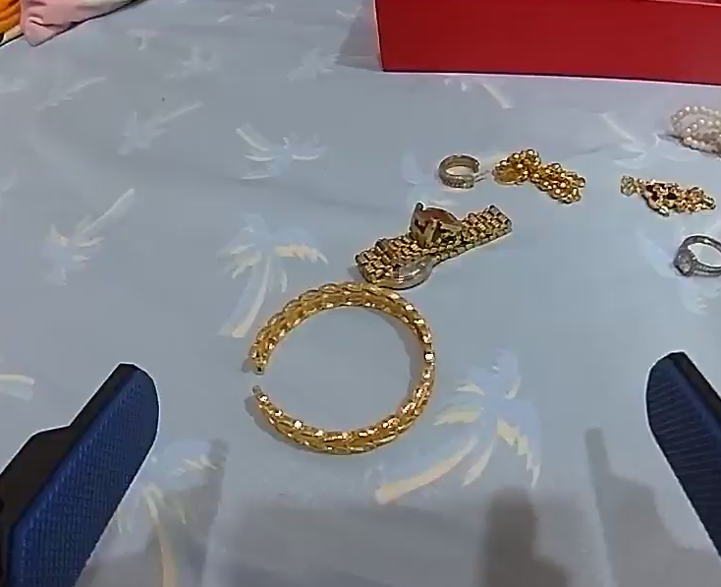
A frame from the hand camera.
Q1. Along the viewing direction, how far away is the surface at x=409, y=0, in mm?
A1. Around 285 mm.

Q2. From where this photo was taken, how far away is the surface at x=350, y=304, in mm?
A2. That's 204 mm.

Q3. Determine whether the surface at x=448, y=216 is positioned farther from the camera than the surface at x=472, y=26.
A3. no

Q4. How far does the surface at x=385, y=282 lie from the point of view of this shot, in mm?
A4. Somewhere near 206 mm.

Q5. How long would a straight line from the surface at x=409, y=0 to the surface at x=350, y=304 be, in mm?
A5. It's about 176 mm.

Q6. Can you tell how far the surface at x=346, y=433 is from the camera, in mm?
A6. Around 169 mm.

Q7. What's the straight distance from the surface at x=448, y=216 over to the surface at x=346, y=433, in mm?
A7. Looks like 87 mm.

